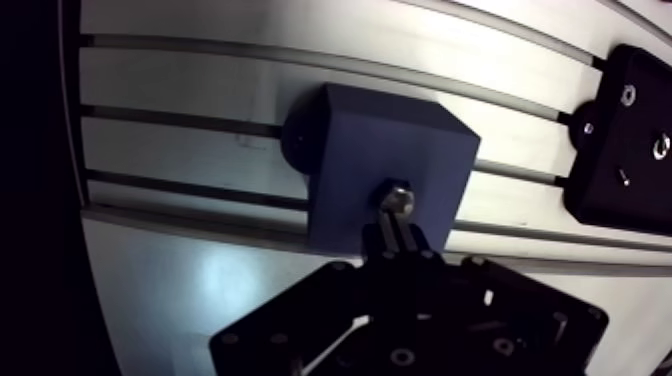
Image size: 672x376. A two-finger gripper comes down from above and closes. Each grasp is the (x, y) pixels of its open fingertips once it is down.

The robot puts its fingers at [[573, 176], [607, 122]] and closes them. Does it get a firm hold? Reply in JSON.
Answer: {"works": false, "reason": "misses"}

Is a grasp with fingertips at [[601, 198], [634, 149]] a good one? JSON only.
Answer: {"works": true}

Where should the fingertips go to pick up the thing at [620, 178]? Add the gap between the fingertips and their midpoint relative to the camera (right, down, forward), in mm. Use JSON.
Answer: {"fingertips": [[608, 188], [629, 159]], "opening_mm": 33, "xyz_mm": [256, -15, 258]}

